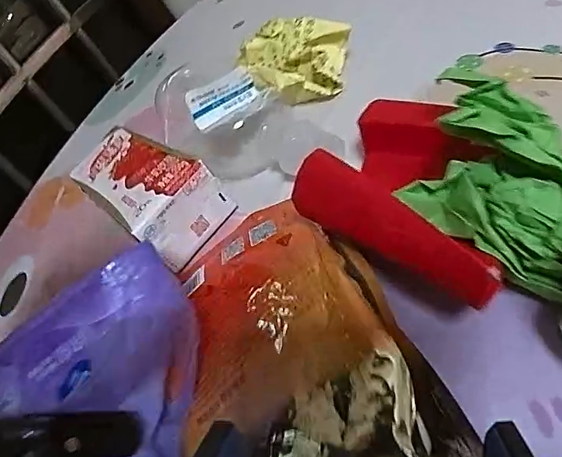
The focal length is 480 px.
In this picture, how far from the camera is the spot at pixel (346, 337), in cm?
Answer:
16.0 centimeters
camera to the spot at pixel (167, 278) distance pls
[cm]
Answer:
18.9 centimeters
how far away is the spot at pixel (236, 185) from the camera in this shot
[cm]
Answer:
28.2 centimeters
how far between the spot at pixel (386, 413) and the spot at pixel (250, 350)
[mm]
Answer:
58 millimeters
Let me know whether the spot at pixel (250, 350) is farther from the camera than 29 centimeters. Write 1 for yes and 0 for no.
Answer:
0
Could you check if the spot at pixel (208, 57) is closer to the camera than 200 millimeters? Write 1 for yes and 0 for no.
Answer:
0
